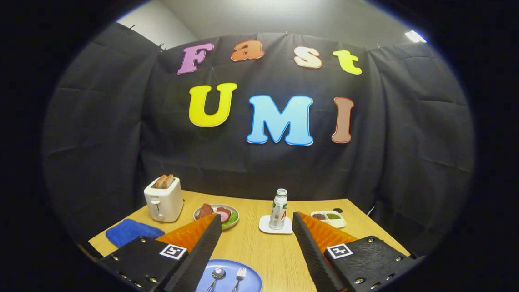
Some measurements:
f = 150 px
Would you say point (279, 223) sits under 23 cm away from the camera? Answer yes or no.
No.
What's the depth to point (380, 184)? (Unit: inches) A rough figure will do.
27 in.
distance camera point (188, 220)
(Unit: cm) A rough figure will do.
53 cm.
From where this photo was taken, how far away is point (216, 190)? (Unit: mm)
853 mm.
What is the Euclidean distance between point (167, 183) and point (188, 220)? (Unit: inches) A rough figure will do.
8 in.
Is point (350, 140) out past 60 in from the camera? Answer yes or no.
No.
